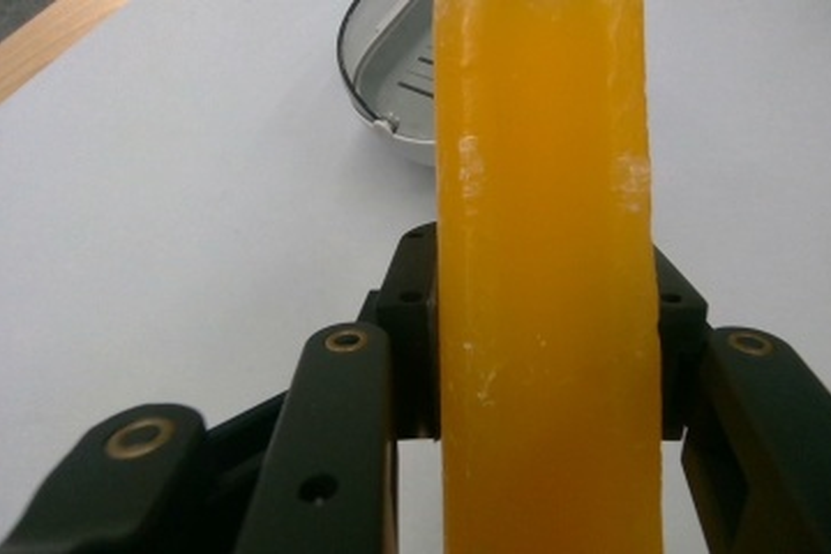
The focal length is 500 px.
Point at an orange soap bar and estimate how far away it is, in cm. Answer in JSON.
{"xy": [550, 349], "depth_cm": 7.5}
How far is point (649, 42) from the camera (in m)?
0.265
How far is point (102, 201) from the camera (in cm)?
25.5
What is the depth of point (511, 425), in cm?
7.4
